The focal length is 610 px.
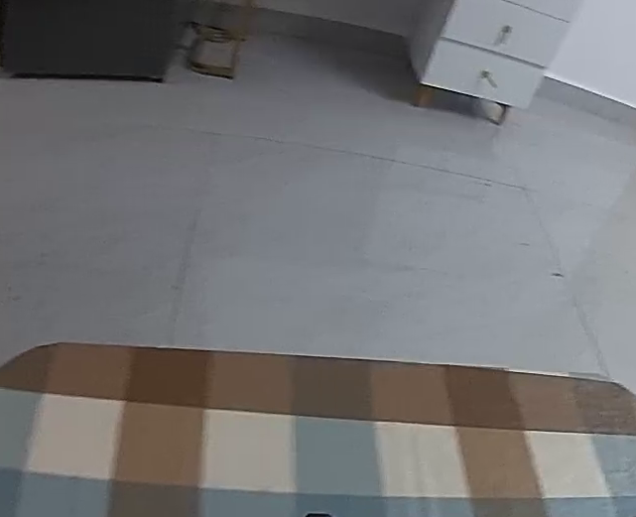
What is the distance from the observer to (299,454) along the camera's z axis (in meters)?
0.400

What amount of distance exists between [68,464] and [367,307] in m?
0.731

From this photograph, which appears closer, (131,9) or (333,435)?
(333,435)

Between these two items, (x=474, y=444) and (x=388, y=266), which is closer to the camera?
(x=474, y=444)

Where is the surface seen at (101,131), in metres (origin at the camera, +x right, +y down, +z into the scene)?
(-0.503, -0.299, 1.321)

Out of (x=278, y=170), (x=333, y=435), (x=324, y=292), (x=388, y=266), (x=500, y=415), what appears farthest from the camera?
(x=278, y=170)

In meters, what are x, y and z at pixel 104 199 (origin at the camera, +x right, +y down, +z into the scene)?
(-0.419, -0.125, 1.143)

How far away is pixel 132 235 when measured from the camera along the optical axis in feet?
3.529

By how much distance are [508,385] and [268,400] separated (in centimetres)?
20.1

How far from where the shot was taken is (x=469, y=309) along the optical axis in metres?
1.096

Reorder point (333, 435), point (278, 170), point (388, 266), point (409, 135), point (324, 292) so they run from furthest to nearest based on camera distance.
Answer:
1. point (409, 135)
2. point (278, 170)
3. point (388, 266)
4. point (324, 292)
5. point (333, 435)

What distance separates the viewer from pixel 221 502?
14.24 inches

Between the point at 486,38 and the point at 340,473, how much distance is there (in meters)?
1.426

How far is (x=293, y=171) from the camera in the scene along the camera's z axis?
133.1 cm

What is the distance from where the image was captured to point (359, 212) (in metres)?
1.260

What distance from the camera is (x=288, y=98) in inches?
62.77

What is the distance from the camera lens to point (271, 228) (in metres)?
1.165

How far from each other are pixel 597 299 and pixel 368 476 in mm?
993

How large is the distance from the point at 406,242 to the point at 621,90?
1.469m

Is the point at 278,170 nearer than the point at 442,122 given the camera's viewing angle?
Yes

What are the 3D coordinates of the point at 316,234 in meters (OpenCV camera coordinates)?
(-0.005, -0.045, 1.176)

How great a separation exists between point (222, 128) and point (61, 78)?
51.4 cm

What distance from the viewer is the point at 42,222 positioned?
1.060 meters
